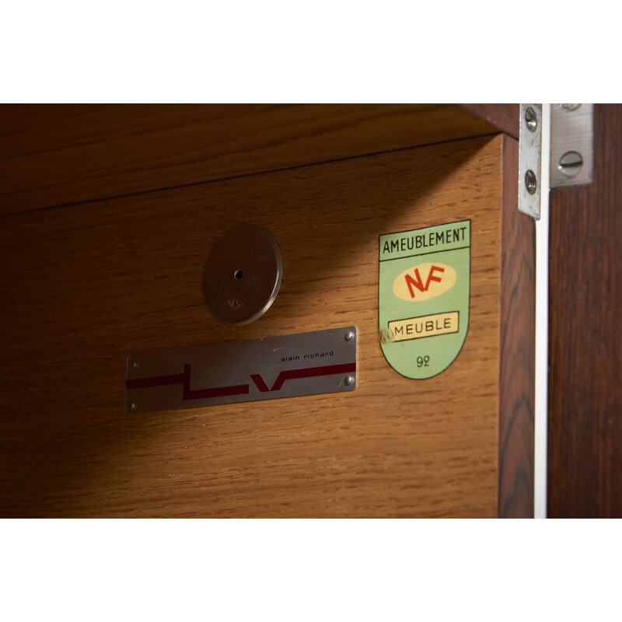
(1) Across, is the round metal disc at x=242, y=275 bigger than 1.8 centimetres?
Solution: Yes
(2) What's the physical length of the metal nameplate at x=243, y=372? (in cm) Number only.
Solution: 7.8
(3) Do you know how wide the green shield sticker at x=424, y=298 is? (in cm) Number only.
Solution: 2.9
(4) Whats the length of the green shield sticker at x=424, y=298
(in cm) Number only.
Solution: 4.8
(5) camera to the metal nameplate at x=243, y=372 distance pls
(in cm) Number only.
Solution: 60.3
(6) What's the spatial distance between the green shield sticker at x=424, y=298 and the round metal disc at x=242, y=275? (in cm) Number only.
Solution: 7.2
